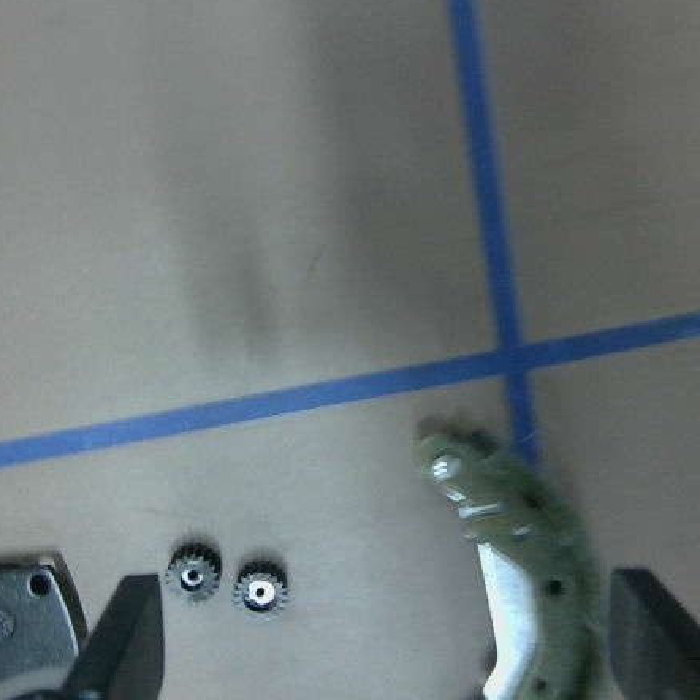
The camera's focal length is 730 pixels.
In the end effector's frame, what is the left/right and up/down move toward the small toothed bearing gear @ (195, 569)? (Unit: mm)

left: 63, down: 52

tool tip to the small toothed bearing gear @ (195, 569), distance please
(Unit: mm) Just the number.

145

